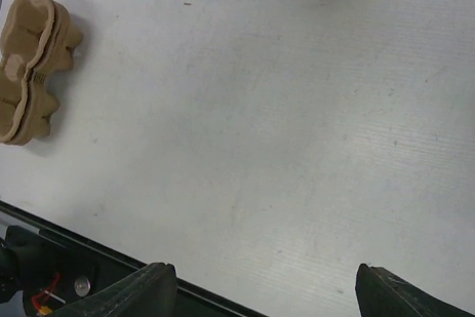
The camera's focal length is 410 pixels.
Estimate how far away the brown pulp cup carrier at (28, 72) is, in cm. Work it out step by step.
Physical span ~ 20.9 cm
Edge pixels: (4, 143), (53, 1)
Apparent span = sqrt((53 - 4)**2 + (143 - 1)**2) = 150 px
Depth = focal length * physical span / apparent span = 410 * 20.9 / 150 = 57.1 cm
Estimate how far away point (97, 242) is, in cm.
58.0
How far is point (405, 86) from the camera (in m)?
0.412
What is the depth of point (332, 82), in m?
0.444
